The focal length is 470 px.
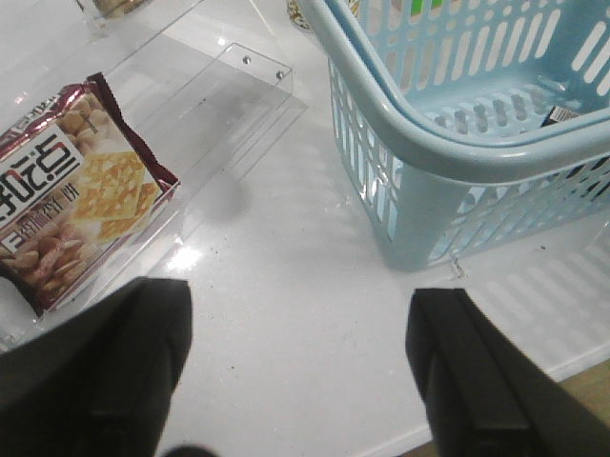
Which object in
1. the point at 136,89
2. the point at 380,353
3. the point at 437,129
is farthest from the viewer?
the point at 136,89

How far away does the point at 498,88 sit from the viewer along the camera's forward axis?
0.491m

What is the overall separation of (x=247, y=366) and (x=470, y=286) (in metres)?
0.187

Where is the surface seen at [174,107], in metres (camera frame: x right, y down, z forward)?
(-0.139, -0.107, 0.499)

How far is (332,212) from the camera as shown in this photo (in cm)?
42.0

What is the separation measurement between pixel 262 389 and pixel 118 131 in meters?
0.219

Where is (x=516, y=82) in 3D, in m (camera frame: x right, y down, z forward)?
(0.220, -0.131, 0.494)

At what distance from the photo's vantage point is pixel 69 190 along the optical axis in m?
0.334

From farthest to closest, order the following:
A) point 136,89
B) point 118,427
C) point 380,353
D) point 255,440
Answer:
point 136,89, point 380,353, point 255,440, point 118,427

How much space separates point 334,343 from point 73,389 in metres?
0.295

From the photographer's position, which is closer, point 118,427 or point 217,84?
point 118,427

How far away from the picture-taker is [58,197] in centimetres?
32.9

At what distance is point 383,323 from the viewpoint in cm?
36.2

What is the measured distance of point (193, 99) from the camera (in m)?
0.505

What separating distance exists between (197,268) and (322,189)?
0.133 m

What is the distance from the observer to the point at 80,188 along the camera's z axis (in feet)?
1.118

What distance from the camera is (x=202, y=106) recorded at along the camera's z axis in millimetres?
499

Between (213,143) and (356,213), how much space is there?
163mm

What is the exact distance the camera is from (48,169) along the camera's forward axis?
1.047 ft

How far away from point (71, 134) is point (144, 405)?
294 mm

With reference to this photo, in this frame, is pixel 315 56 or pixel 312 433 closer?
pixel 312 433

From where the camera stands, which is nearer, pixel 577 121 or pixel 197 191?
pixel 577 121

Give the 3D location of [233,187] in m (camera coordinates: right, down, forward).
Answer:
(-0.068, -0.019, 0.439)
